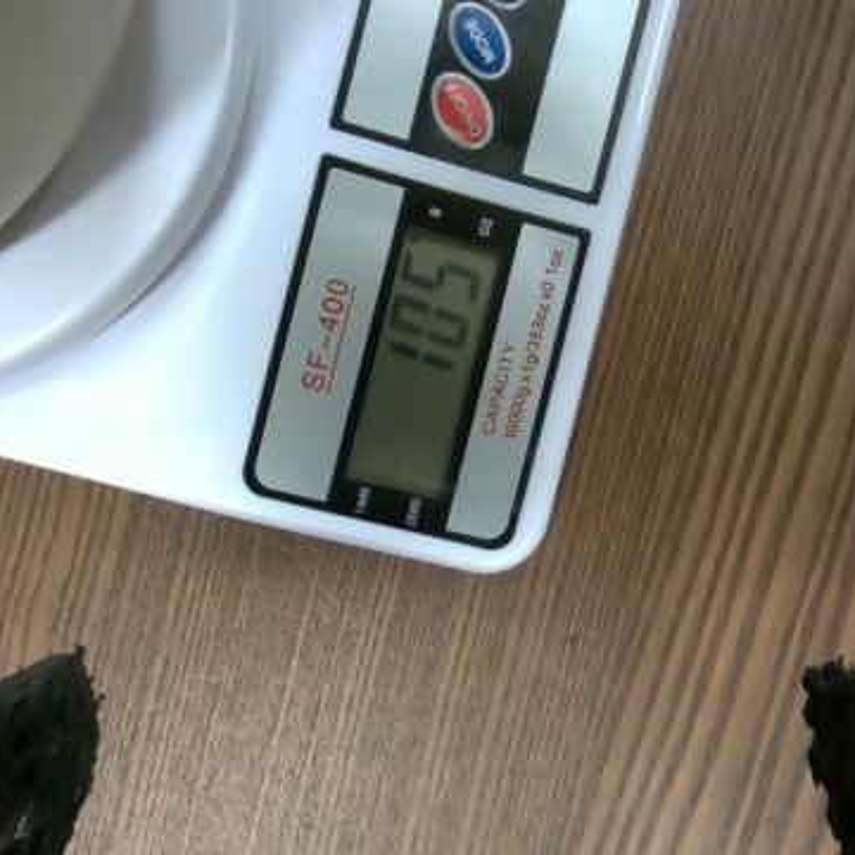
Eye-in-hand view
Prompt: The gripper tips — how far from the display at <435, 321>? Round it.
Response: 8 cm, roughly.

